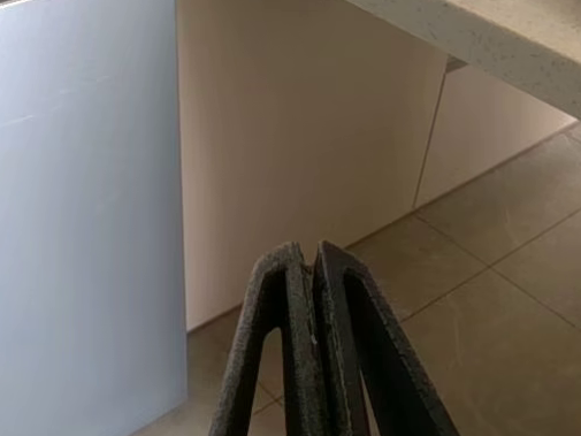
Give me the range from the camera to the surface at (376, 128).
Estimated at 138.1 cm.
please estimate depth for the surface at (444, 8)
The surface at (444, 8) sits about 62.3 cm away.
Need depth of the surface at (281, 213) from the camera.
It's roughly 132.0 cm from the lens.
